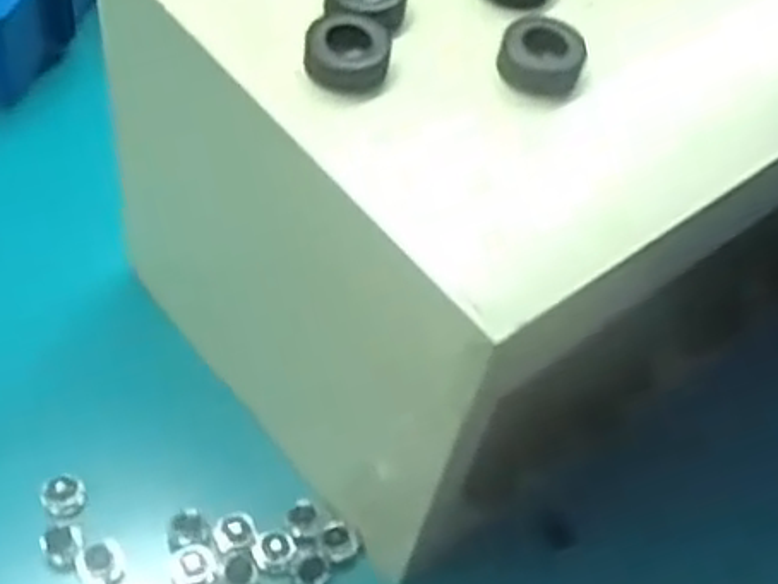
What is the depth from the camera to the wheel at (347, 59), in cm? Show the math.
Edges: (303, 54), (390, 54)
Physical size parallel to the image plane ≈ 3.9 cm
Apparent size = 390 - 303 = 87 px
Focal length ≈ 1070 px
Depth = focal length × physical size / apparent size = 1070 × 3.9 / 87 = 48.0 cm
